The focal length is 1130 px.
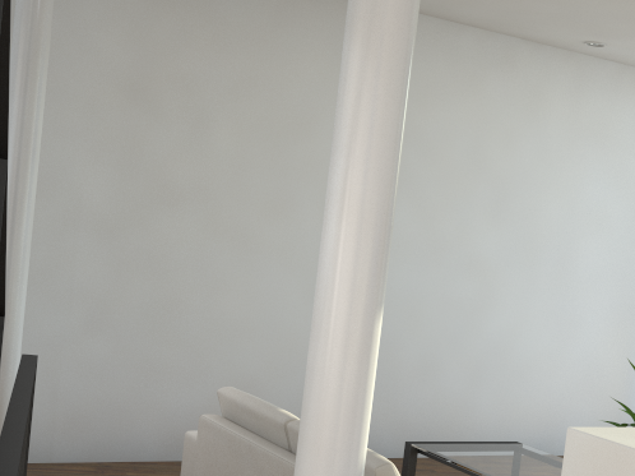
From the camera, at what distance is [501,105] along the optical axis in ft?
20.9

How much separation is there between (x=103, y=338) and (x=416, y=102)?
2.07 meters

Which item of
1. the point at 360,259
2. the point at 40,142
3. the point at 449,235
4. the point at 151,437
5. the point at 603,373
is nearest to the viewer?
the point at 360,259

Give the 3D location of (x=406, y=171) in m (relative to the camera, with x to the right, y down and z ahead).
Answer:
(0.48, -0.36, 6.09)

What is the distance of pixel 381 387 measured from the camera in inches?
241

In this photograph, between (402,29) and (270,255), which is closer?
(402,29)

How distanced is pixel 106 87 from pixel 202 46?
0.51 m

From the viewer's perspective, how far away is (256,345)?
5.75 meters

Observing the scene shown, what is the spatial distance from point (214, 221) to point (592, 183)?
2.43 metres

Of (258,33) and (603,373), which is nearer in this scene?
(258,33)

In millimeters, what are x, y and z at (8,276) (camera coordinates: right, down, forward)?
(-1277, 164, 4823)

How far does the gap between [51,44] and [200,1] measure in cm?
74

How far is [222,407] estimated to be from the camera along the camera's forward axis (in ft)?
14.8

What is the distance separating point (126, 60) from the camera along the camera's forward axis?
5.34 metres

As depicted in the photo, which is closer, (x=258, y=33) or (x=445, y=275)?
(x=258, y=33)

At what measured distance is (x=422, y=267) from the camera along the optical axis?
20.3ft

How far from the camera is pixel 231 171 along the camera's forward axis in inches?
221

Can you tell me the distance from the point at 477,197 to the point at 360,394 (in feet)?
13.5

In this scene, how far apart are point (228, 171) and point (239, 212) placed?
207 millimetres

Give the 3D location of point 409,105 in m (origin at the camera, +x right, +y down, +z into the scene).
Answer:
(0.50, -0.71, 6.07)

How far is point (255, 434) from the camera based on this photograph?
4189 mm

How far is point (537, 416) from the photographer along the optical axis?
6654 mm

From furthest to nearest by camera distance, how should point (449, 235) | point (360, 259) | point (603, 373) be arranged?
point (603, 373) > point (449, 235) > point (360, 259)
